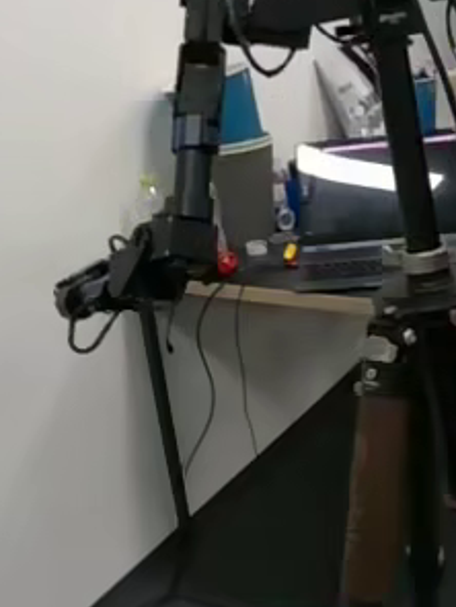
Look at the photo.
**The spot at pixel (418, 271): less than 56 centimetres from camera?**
No.

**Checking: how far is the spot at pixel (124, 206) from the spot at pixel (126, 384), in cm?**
38.8 centimetres.

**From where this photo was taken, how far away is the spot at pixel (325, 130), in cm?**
240.3 centimetres.

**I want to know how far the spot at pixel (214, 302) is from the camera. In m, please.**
2.017 metres.

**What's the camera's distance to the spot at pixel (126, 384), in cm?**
179.2 centimetres.

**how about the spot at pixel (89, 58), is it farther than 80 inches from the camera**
No.

